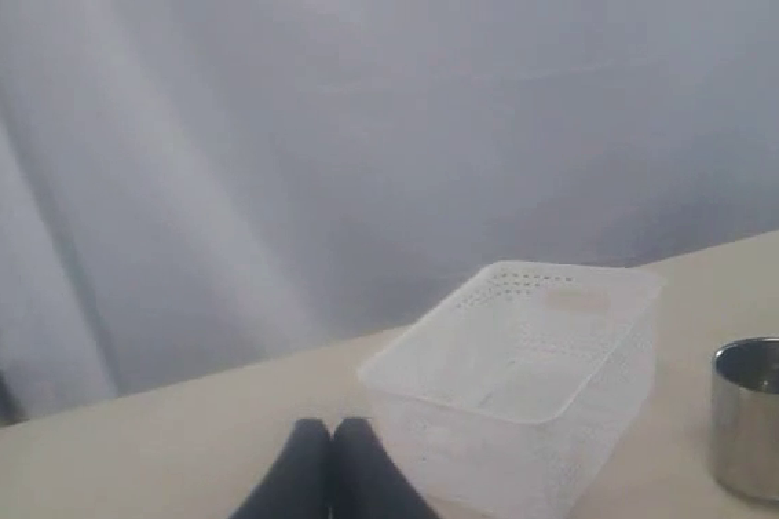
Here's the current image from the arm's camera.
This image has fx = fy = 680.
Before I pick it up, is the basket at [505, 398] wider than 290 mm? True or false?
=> false
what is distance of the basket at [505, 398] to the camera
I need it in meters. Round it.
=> 0.56 m or so.
